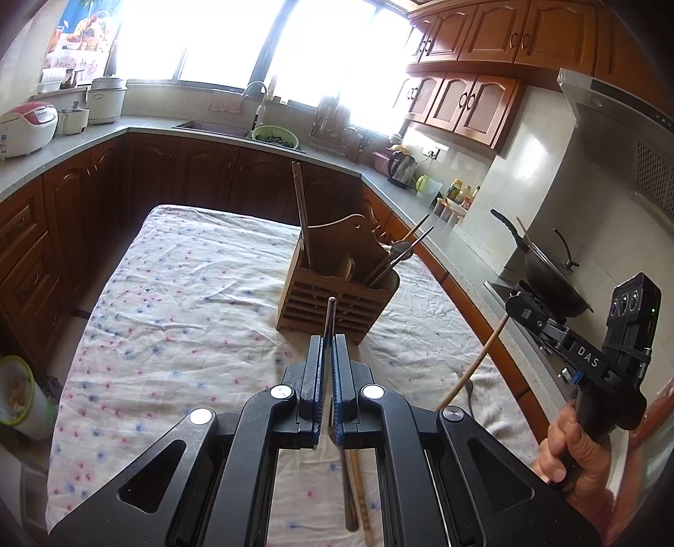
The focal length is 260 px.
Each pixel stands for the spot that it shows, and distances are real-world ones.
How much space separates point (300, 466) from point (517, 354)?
1.855 feet

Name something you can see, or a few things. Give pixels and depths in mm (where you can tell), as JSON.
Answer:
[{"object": "cloth-covered table", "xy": [190, 303], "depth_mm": 358}, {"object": "dark metal stick", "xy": [331, 314]}, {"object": "wooden holder", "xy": [337, 290]}]

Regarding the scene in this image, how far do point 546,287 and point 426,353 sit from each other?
0.53 m

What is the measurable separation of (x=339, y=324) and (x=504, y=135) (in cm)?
114.7

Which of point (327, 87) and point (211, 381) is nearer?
point (211, 381)

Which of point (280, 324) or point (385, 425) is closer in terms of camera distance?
point (385, 425)

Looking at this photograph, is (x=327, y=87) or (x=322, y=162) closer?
(x=322, y=162)

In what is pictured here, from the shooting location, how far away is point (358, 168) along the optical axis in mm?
1587

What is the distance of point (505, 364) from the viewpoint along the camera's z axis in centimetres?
51.8

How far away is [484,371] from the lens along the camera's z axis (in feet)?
1.52

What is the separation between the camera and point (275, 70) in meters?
1.52

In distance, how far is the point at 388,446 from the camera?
0.187 ft

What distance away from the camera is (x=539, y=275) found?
0.61m

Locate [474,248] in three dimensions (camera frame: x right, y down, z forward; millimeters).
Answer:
(672, -123, 1023)

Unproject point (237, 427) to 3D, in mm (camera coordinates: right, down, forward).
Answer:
(-25, 44, 64)

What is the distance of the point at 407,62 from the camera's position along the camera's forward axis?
136.1cm

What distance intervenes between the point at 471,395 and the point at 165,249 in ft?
2.12

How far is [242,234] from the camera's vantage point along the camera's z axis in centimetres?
55.7
